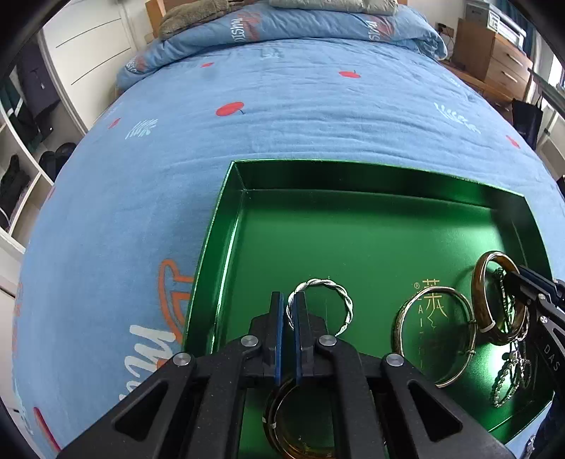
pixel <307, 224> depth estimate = 6 in
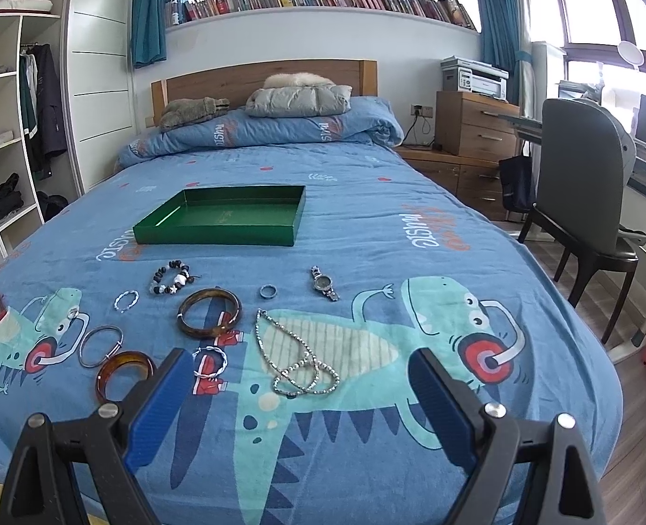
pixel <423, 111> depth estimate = 69 in
